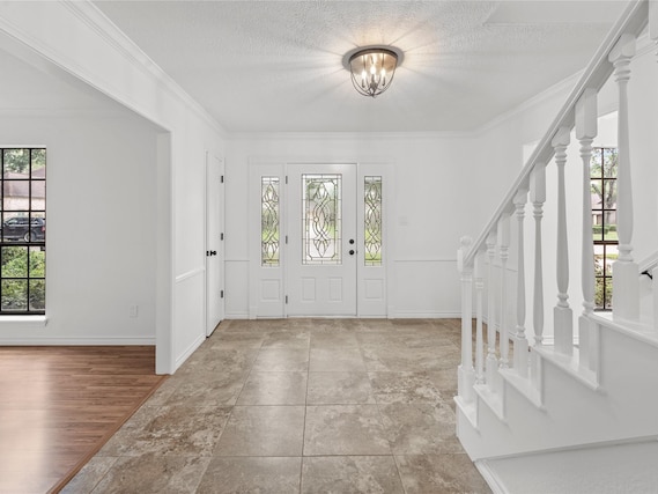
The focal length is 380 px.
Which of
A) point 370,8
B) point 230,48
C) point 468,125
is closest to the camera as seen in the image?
point 370,8

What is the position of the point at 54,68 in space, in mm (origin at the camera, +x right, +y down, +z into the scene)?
(-1447, -940, 1994)

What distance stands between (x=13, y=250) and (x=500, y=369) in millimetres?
4848

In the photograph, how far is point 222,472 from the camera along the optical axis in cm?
197

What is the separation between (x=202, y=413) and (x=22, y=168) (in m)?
3.52

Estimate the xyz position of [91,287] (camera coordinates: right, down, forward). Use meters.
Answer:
(-2.54, 0.43, 4.05)

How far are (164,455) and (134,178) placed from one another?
2927 mm

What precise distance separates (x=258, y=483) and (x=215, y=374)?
4.97 feet

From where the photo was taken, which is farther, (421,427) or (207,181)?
(207,181)

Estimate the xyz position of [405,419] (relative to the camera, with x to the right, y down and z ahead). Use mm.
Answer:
(497, 1125, 2499)

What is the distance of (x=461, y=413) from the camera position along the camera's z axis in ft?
7.24

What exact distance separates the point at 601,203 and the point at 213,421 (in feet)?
14.4

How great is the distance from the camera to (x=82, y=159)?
157 inches

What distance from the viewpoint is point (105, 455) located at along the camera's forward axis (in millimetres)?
2108

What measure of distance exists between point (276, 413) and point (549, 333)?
2.89 m

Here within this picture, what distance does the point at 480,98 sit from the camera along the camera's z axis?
3808 millimetres

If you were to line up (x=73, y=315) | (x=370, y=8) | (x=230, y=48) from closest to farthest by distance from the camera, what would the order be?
(x=370, y=8) < (x=230, y=48) < (x=73, y=315)

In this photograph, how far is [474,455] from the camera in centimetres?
203

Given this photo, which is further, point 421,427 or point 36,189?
point 36,189

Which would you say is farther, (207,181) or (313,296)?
(313,296)

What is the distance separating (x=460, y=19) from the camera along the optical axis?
7.63ft

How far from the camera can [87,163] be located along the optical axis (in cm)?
399

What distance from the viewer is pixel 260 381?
3114mm
